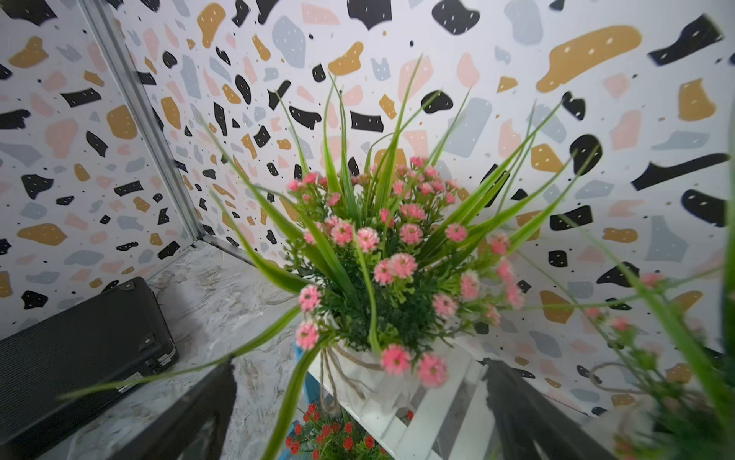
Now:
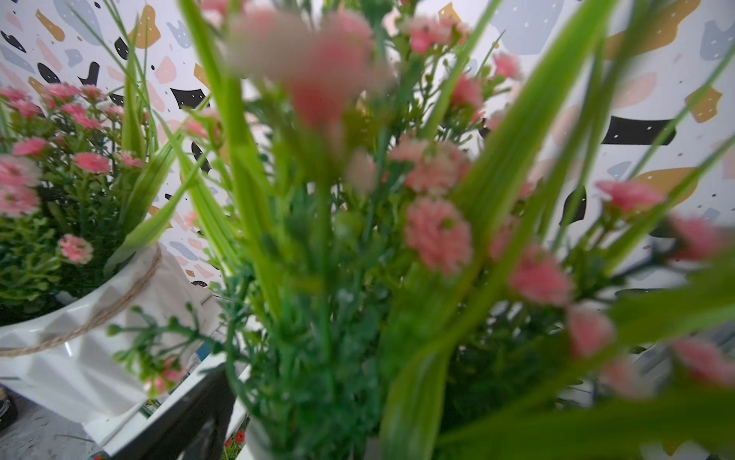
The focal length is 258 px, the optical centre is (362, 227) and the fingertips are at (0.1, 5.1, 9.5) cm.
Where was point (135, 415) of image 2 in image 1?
[394, 419]
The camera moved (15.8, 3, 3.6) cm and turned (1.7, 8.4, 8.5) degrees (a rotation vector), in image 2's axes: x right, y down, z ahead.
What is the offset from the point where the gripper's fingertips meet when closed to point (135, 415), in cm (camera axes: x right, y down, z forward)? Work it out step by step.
Match in image 1: (394, 419)
Lens distortion: small
Without the rotation = (394, 419) rotated by (-1.7, -8.4, -8.5) degrees = (385, 424)
Shift in x = 385 - 135 = 250 px
Pixels from centre = 385 - 362 = 23 px
Depth = (focal length * move right - pixels from centre * move ahead) / shift = (258 * 15.8 - 23 * 3.6) / 250 = (4076.4 - 82.8) / 250 = 3993.6 / 250 = 16.0 cm
Right of the camera: about -14.1 cm
Down from the camera: about 10.9 cm
From the fingertips = (right, down, depth) - fingertips = (-14.1, 10.9, 16.0) - (0.1, 5.1, 9.5) = (-14.2, 5.8, 6.5) cm
Between the fingers? no
